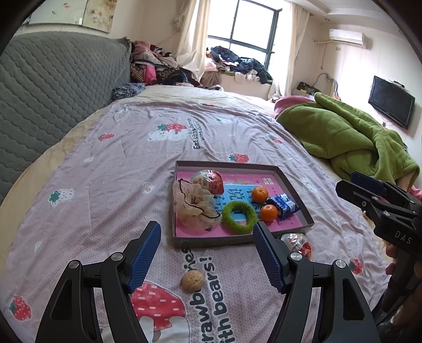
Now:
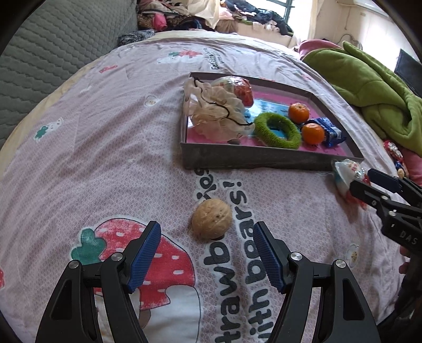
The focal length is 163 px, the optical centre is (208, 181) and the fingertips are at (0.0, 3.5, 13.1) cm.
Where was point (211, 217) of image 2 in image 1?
[192, 281]
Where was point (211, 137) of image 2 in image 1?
[192, 227]
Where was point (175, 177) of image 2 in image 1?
[170, 255]
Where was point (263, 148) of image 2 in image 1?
[225, 237]
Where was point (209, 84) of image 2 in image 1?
[190, 181]
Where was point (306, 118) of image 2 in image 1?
[265, 199]
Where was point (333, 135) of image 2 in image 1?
[286, 210]
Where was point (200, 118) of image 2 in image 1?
[184, 215]
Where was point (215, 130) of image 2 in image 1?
[194, 222]
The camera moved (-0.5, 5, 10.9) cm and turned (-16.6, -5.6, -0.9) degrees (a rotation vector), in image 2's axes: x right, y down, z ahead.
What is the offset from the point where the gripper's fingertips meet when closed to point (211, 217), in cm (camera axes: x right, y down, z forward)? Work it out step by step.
Same point in image 1: (192, 281)
Lens distortion: too large to triangulate
Estimated depth ≈ 12.3 cm
Right of the camera = (x - centre x) * depth / focal length = (211 - 208) * 12.3 / 163 = 0.2 cm
Down from the camera = (y - centre y) * depth / focal length = (217 - 181) * 12.3 / 163 = 2.7 cm
From the fingertips = (right, down, depth) - fingertips = (0.2, 2.7, 12.3) - (0.0, 3.5, 13.1) = (0.2, -0.8, -0.8) cm
Between the fingers? yes
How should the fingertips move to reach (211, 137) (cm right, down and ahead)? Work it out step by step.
Same point in image 1: (192, 227)
Lens distortion: too large to triangulate
Estimated depth ≈ 18.8 cm
Right of the camera = (x - centre x) * depth / focal length = (211 - 208) * 18.8 / 163 = 0.3 cm
Down from the camera = (y - centre y) * depth / focal length = (137 - 181) * 18.8 / 163 = -5.1 cm
From the fingertips = (right, down, depth) - fingertips = (0.3, -5.1, 18.8) - (0.0, 3.5, 13.1) = (0.3, -8.6, 5.7) cm
Between the fingers? no
